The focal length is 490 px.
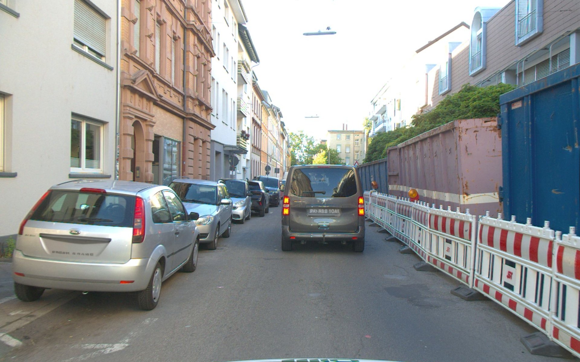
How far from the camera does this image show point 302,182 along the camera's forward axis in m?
10.2

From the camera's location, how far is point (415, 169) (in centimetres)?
1211

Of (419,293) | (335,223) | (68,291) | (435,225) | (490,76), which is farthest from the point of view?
(490,76)

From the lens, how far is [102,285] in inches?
213

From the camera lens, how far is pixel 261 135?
60823 mm

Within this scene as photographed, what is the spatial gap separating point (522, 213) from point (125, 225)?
4668 millimetres

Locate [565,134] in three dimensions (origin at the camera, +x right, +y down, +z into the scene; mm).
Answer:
(2659, -408, 4782)

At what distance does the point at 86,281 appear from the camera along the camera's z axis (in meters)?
5.33

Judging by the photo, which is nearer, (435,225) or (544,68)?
(435,225)

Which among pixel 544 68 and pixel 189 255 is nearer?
pixel 189 255

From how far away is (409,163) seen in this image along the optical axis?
13.2 meters

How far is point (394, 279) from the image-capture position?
26.1 feet

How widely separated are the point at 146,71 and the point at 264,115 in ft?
155

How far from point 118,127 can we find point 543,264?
12.0 m

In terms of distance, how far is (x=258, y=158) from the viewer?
56.2 meters

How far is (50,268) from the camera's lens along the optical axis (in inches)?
208

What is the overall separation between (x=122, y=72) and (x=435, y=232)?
1023 centimetres

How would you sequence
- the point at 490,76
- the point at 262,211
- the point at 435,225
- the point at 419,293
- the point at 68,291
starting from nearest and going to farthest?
the point at 68,291, the point at 419,293, the point at 435,225, the point at 262,211, the point at 490,76

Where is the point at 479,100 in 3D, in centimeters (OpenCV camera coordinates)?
(683, -272, 1800)

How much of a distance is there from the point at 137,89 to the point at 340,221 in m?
8.19

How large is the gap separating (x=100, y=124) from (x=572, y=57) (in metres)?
19.2

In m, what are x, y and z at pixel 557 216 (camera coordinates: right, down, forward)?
(2.68, 0.37, 4.98)

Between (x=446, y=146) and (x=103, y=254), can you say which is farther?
(x=446, y=146)
